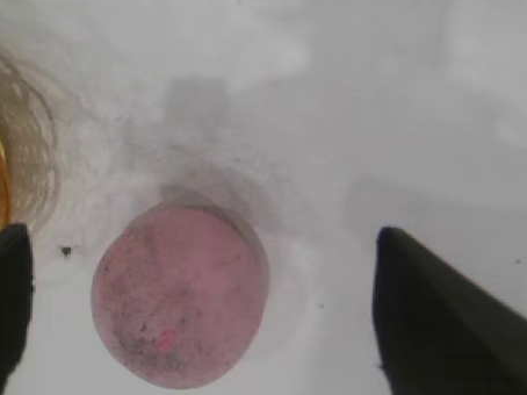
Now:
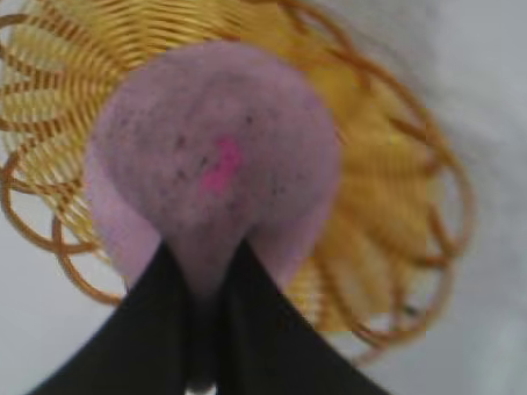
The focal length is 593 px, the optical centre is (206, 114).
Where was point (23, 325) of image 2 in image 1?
out of view
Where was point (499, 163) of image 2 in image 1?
[80, 116]
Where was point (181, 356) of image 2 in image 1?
on the gripper
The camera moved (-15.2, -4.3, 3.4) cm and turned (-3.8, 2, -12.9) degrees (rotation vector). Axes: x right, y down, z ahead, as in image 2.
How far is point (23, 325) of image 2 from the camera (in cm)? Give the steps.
Same point in image 1: out of view, so can't triangulate
Depth by eye ≈ 26.3 cm
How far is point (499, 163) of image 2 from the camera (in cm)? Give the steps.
Same point in image 1: (80, 116)
Lens distortion: small
Corrected for the turn = (80, 116) rotated by (3.8, -2, 12.9) degrees = (65, 46)
Shift in x = 65 − 499 = -434 px
Pixels from centre = 65 − 206 = -141 px
Depth = (focal length × move right − pixels from centre × move ahead) / shift = (593 × (-15.2) − (-141) × 3.4) / (-434) = (-9013.6 − (-479.4)) / (-434) = -8534.2 / (-434) = 19.7 cm
